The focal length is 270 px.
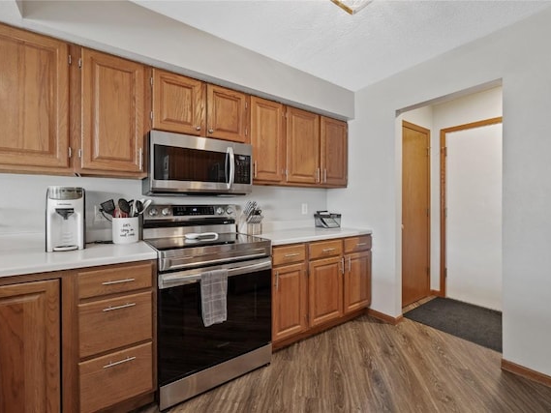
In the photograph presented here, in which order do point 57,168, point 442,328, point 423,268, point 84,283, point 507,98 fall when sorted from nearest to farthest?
point 84,283, point 57,168, point 507,98, point 442,328, point 423,268

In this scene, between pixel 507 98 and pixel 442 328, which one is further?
pixel 442 328

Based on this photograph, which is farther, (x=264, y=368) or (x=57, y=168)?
(x=264, y=368)

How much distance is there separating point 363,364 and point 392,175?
1.70m

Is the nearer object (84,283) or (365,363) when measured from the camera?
(84,283)

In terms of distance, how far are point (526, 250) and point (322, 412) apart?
67.8 inches

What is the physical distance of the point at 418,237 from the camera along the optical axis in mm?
3376

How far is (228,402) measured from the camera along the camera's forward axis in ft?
5.51

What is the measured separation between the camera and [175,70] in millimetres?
1972

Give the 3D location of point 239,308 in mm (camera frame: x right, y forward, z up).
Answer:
(-250, 1915, -710)

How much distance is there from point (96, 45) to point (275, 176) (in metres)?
1.58

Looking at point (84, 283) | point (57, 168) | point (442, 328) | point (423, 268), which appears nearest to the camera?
point (84, 283)

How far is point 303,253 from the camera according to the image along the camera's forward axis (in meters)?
2.33

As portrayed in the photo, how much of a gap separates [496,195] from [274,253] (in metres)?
2.66

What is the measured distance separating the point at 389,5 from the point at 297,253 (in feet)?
6.04

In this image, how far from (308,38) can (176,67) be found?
1.01 m

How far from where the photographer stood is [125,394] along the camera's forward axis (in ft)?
4.95

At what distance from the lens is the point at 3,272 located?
1217 mm

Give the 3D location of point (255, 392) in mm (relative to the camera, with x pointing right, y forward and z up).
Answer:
(-132, 1775, -1203)

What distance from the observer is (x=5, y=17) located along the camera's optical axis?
145 cm

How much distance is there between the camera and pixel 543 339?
71.3 inches

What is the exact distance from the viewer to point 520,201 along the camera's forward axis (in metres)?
1.91

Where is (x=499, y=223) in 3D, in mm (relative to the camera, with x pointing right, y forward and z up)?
(2458, 3020, -192)
